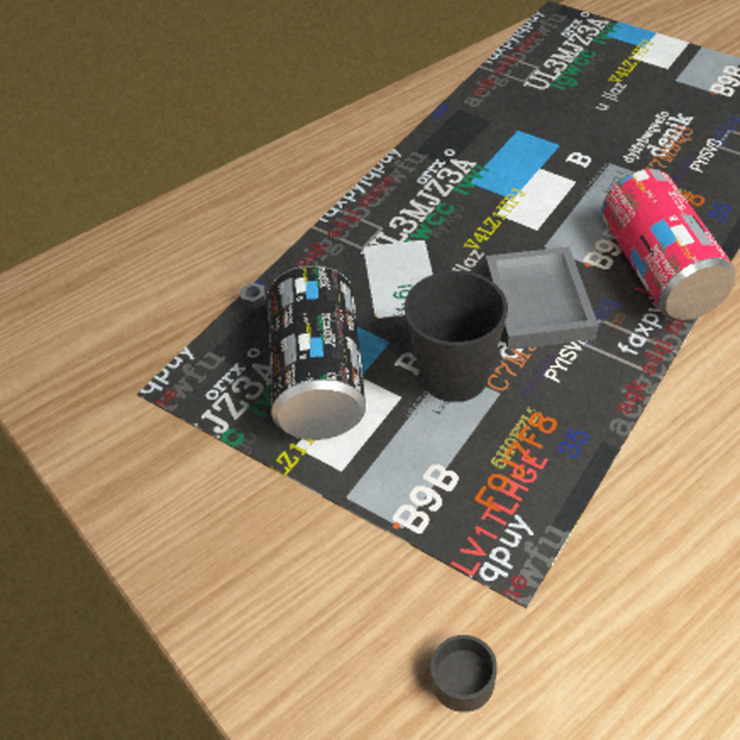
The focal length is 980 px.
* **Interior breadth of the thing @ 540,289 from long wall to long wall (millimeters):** 58
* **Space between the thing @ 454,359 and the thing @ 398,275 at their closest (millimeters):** 44
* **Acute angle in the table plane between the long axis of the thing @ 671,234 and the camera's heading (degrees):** 11
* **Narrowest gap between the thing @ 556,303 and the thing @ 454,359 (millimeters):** 21
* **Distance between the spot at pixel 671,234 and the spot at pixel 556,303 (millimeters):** 106
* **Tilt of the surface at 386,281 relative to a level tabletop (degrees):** 0
